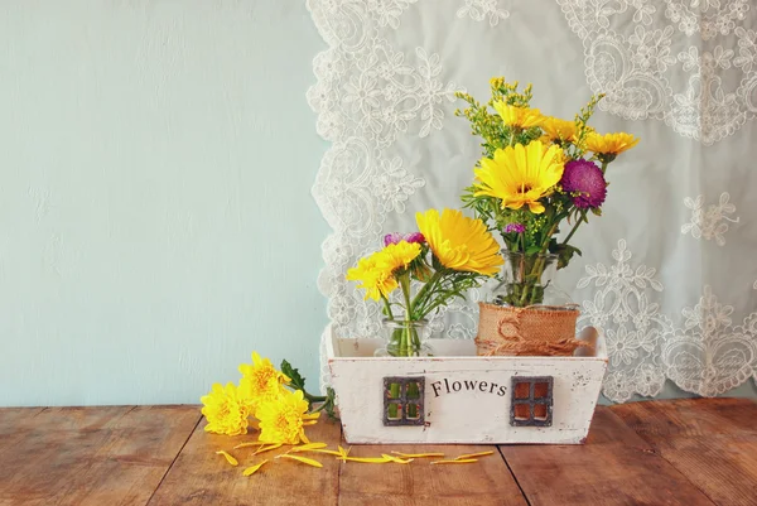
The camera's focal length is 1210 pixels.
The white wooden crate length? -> roughly 27 centimetres
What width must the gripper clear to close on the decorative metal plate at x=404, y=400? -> roughly 4 centimetres
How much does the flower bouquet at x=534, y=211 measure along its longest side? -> roughly 28 centimetres
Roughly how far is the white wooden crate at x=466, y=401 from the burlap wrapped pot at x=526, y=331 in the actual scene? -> roughly 10 centimetres
